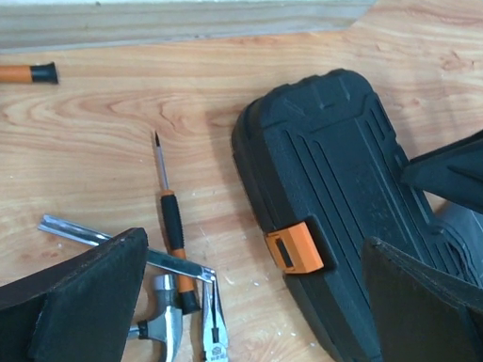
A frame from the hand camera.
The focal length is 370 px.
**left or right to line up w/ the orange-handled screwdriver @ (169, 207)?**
left

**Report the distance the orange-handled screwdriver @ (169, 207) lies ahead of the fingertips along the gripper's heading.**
9.0 cm

